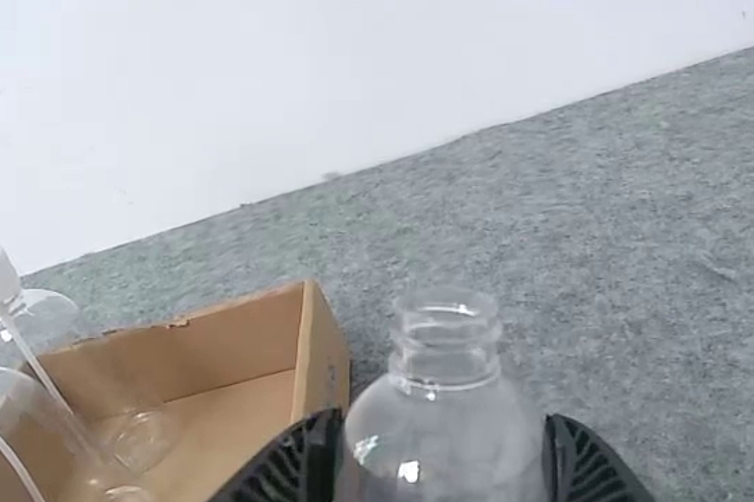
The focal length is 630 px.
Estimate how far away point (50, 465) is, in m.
0.30
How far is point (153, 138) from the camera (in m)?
0.44
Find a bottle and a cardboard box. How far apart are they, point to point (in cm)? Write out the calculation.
Bottle: at (441, 491), depth ≈ 10.9 cm
Cardboard box: at (242, 369), depth ≈ 32.6 cm
Difference across the image ≈ 10.7 cm
Depth difference = 32.6 − 10.9 = 21.7 cm
Total distance = √(difference across the image² + depth difference²) = √(10.7² + 21.7²) = 24.2 cm
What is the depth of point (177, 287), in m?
0.42
